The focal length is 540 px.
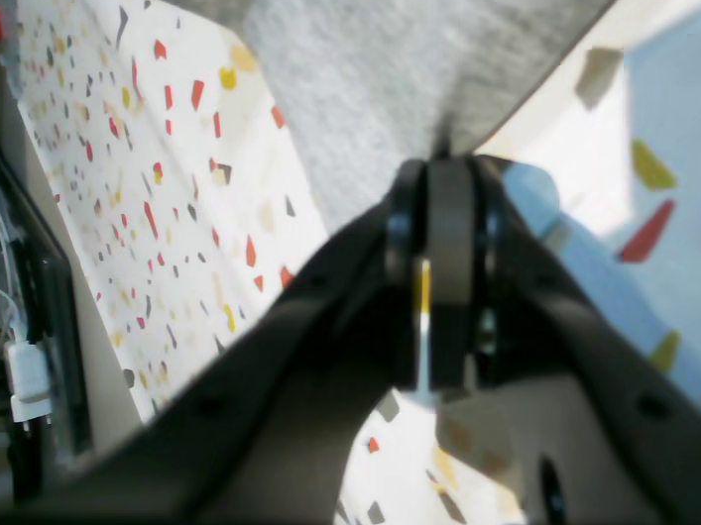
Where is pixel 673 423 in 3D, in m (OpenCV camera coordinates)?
(0.037, 0.019, 0.057)

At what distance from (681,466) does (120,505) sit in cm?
5.6

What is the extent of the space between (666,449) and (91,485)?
0.06 metres

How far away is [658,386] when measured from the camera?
6.3cm

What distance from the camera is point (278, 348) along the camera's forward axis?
0.245ft

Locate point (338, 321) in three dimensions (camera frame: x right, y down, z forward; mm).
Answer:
(-1, 9, 84)

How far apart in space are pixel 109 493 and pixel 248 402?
0.052ft

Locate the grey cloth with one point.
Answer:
(413, 23)

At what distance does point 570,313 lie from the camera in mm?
75

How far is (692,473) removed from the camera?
0.169 feet

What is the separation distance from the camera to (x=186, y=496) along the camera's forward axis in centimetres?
5.6

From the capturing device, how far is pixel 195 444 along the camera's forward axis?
0.204 feet

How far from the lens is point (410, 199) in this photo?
98 millimetres

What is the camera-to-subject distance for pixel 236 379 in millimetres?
71
